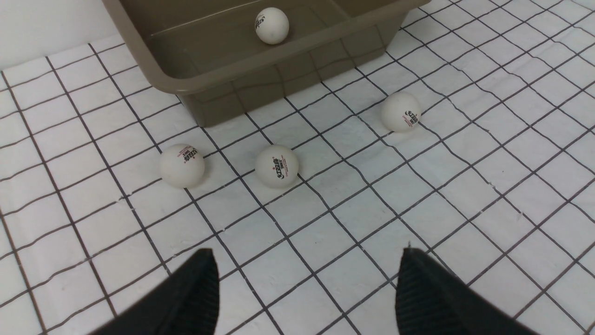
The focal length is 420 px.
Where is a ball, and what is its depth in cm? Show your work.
Location: (180, 159)
Edge pixels: (159, 166), (204, 166)
Span in pixels = 204 - 159 = 45 px
Physical span ≈ 3.9 cm
Distance = focal length · physical span / span in pixels = 420 · 3.9 / 45 = 36.4 cm
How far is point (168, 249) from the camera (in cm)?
35.6
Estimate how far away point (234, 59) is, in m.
0.494
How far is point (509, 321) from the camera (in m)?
0.081
